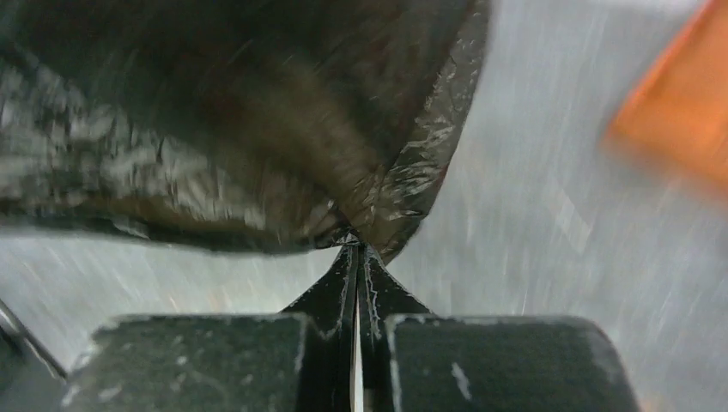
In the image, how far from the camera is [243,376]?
31mm

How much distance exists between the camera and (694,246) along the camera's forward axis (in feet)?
1.039

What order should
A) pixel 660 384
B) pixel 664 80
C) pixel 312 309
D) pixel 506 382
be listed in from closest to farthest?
pixel 506 382 < pixel 312 309 < pixel 660 384 < pixel 664 80

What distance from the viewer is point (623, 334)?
30.0 centimetres

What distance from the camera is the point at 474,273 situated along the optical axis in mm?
340

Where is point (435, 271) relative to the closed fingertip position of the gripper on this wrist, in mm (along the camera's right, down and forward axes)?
(70, 44, 198)

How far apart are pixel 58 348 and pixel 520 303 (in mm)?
463

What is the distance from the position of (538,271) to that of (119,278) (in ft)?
1.415

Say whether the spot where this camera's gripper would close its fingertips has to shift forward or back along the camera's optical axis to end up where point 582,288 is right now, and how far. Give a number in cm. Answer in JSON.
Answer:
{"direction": "forward", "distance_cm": 16.9}

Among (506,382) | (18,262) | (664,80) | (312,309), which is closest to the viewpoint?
(506,382)

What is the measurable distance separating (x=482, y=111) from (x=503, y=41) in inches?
4.16

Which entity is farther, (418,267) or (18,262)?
(18,262)

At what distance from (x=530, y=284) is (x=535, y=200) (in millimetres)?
83

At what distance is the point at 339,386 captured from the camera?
0.197ft

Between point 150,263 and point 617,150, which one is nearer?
point 617,150

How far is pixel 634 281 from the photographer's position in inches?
12.37

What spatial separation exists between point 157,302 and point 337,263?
13.69 inches

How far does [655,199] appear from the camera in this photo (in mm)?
338

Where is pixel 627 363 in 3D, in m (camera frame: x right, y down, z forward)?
(0.210, 0.124, 0.291)

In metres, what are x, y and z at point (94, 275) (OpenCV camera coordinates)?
(-0.299, 0.076, 0.411)

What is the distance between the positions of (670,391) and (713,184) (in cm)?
18.3

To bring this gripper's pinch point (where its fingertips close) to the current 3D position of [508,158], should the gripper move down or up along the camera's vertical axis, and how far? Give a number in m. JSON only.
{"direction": "up", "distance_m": 0.067}

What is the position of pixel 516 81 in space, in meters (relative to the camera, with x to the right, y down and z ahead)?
(0.174, -0.142, 0.417)

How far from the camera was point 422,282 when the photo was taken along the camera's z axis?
34.5 cm

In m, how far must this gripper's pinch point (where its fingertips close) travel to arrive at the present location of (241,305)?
0.260

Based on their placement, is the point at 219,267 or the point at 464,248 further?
the point at 219,267

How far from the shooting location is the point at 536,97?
40.5 centimetres
